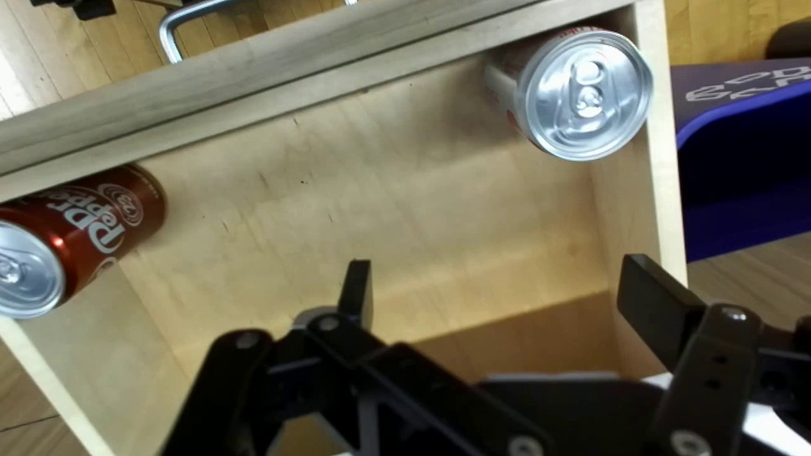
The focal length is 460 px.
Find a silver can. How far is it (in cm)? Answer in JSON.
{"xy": [567, 78], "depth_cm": 19.4}
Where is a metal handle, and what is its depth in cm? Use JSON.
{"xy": [167, 30], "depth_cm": 24.6}
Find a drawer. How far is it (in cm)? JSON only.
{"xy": [389, 176], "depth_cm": 31.7}
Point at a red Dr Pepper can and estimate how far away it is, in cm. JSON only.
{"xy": [74, 225], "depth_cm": 23.7}
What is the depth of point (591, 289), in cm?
35.2
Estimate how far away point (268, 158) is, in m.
0.311
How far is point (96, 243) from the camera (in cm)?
24.7
